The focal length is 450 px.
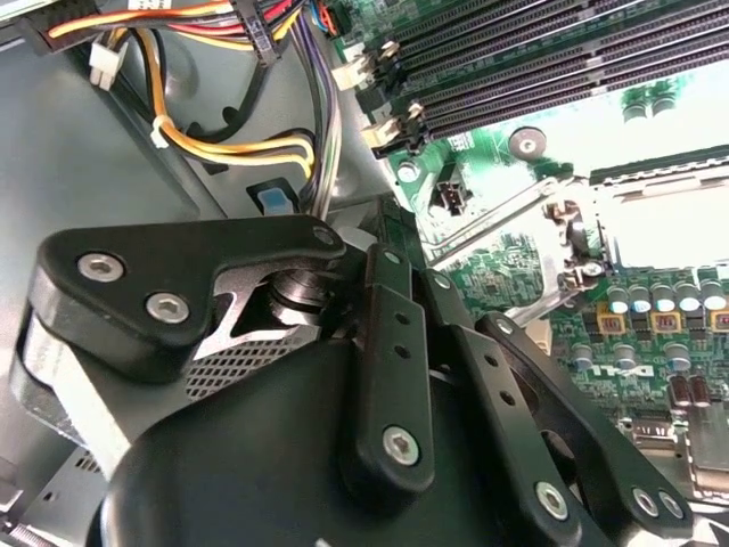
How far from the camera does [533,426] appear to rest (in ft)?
0.271

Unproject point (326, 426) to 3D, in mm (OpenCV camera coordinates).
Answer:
(-6, 24, 70)

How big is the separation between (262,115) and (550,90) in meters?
0.114

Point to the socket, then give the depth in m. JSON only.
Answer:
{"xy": [656, 218], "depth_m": 0.140}

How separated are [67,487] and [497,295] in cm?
17.4

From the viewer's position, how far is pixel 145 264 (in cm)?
7.8

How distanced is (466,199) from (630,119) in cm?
5.8

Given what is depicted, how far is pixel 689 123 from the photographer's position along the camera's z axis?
0.414 feet

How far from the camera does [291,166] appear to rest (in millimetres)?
202

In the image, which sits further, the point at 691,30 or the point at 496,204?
the point at 496,204

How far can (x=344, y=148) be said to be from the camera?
184 millimetres

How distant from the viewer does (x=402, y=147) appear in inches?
6.02

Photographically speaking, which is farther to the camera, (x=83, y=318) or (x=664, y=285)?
(x=664, y=285)

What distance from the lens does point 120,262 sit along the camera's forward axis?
0.247 ft

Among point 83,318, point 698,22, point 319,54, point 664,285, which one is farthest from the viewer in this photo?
point 664,285

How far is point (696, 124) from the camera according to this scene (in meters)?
0.126

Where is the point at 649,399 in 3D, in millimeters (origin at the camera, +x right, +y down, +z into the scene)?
(136, 61, 211)

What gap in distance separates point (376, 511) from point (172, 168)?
19.9 cm
